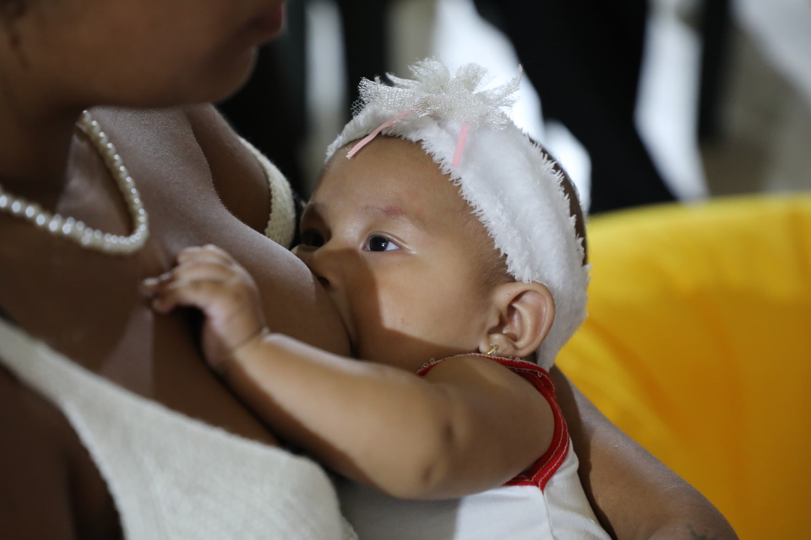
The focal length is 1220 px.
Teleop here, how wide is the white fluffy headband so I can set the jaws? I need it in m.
0.041
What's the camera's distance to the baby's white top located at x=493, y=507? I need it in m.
0.524
